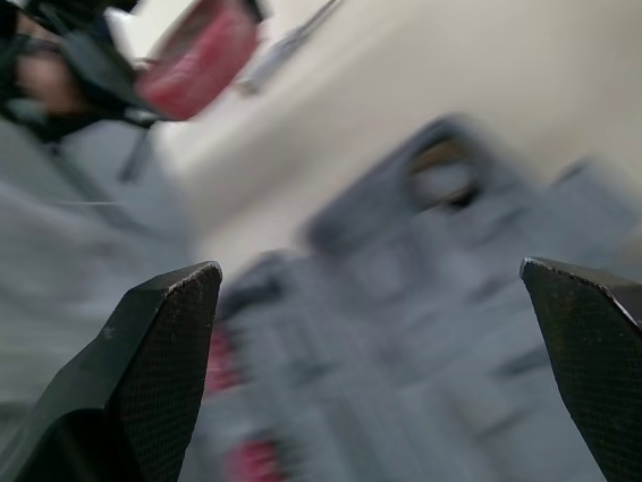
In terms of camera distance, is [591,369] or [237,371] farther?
[237,371]

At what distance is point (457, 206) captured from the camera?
241 millimetres

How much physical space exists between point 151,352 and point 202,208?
0.31 metres

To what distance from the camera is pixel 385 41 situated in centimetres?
33.6

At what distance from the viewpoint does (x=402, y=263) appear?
24.7 cm

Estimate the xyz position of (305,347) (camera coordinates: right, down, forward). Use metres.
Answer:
(-0.009, 0.061, 0.254)

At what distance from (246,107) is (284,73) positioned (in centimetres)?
4.4

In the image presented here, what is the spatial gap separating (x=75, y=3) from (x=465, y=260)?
22.6 cm

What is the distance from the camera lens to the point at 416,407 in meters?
0.20

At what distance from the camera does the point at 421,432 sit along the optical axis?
0.20 m

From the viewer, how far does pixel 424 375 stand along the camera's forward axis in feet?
0.70

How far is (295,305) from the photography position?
0.879 ft

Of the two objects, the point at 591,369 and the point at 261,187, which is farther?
the point at 261,187

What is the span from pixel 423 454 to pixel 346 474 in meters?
0.04

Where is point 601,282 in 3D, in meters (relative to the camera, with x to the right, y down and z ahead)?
(0.047, 0.007, 0.073)

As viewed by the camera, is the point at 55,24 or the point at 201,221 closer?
the point at 55,24

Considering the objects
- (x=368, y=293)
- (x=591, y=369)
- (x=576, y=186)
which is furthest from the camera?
(x=368, y=293)

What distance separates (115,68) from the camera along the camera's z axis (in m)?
0.20

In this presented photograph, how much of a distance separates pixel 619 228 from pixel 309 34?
299mm

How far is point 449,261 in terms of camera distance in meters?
0.23

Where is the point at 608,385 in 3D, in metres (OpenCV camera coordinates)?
(0.046, 0.023, 0.070)

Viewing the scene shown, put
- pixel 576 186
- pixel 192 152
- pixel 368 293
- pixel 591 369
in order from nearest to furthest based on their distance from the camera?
pixel 591 369 < pixel 576 186 < pixel 368 293 < pixel 192 152

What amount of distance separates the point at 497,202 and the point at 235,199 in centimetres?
19.9
